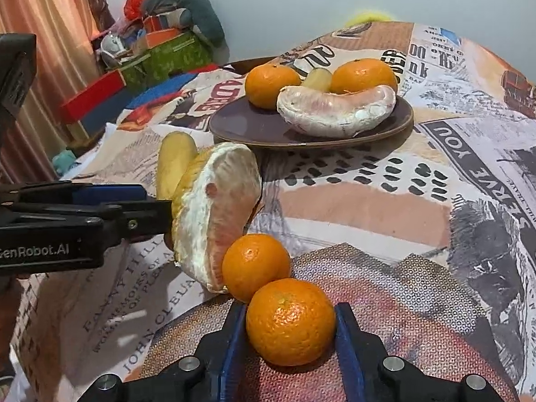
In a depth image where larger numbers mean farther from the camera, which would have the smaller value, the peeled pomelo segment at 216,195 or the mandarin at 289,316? the mandarin
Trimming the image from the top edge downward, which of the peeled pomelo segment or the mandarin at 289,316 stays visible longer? the mandarin
